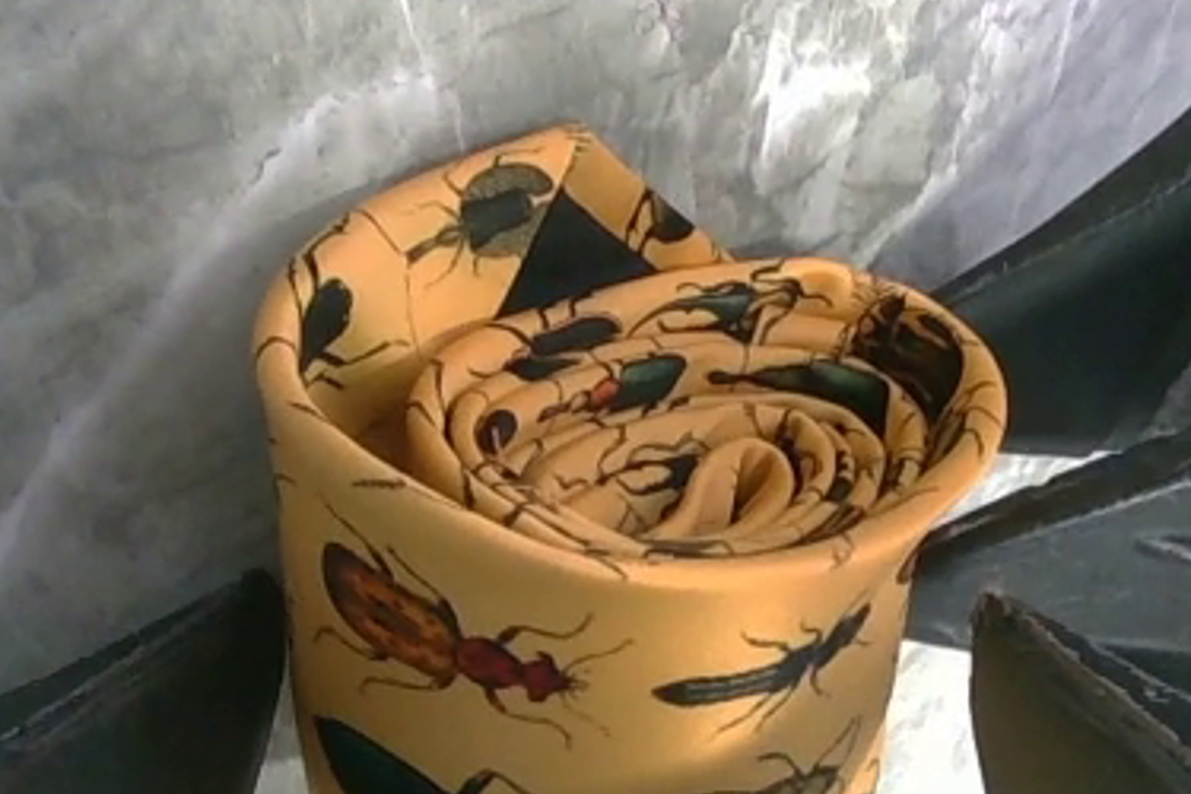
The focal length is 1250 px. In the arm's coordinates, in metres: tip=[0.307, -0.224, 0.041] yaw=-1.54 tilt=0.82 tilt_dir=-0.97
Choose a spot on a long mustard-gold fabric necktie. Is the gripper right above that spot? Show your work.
Long mustard-gold fabric necktie: pixel (614, 477)
Where the gripper would land: (619, 616)
Offset right in the image ≈ -0.004 m
Offset up in the image ≈ 0.021 m
Image right, in the arm's axes = (cos(yaw), sin(yaw)) = (cos(-1.54), sin(-1.54)) = (0.031, -1.000)
Image up, in the arm's axes = (-sin(yaw), cos(yaw)) = (1.000, 0.031)
Move = offset right × image right + offset up × image up = -0.004 × (0.031, -1.000) + 0.021 × (1.000, 0.031) = (0.021, 0.005) m
Goal = tip + move = (0.307, -0.224) + (0.021, 0.005) = (0.328, -0.219) m
Distance to move = √(0.021² + 0.005²) = 0.022 m
Lined up (within 0.02 m)? 0.022 ≥ 0.02, so no
